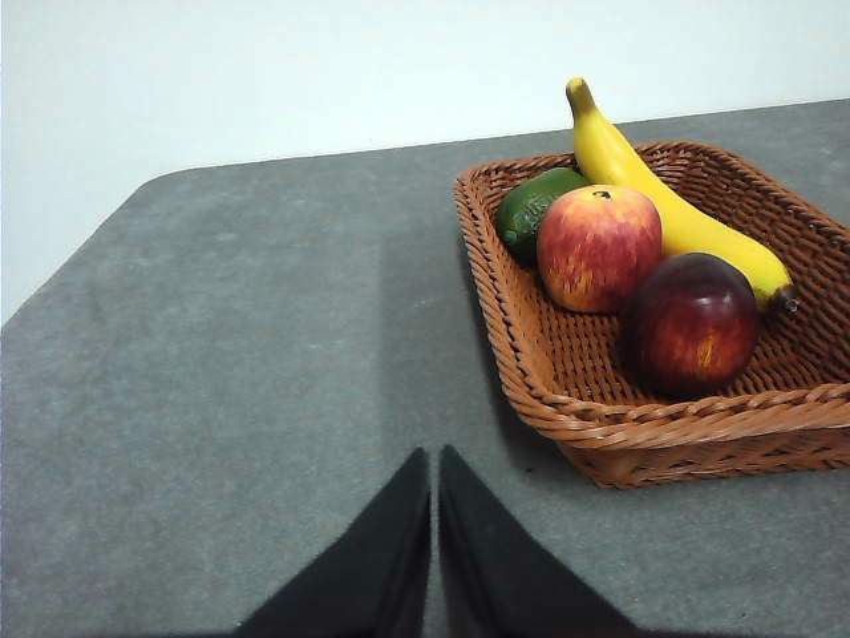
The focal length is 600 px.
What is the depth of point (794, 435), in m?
0.232
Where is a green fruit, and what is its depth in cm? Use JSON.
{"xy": [523, 206], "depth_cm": 39.1}
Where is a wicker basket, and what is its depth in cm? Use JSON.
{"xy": [780, 419], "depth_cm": 20.7}
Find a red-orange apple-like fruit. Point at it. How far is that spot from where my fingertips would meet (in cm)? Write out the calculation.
Where the fingertips would meet: pixel (439, 464), depth ≈ 12.3 cm
Red-orange apple-like fruit: pixel (600, 229), depth ≈ 32.1 cm
Ahead = object depth - fingertip depth = 32.1 - 12.3 = 19.8 cm
Right of the fingertips ≈ 8.7 cm
Down from the fingertips ≈ -7.8 cm
Straight-line distance = √(ahead² + right² + down²) = √(19.8² + 8.7² + (-7.8)²) = 23.0 cm
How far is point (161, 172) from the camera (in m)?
0.707
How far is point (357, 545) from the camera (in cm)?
8.4
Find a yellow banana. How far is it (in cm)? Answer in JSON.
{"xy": [606, 158], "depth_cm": 39.9}
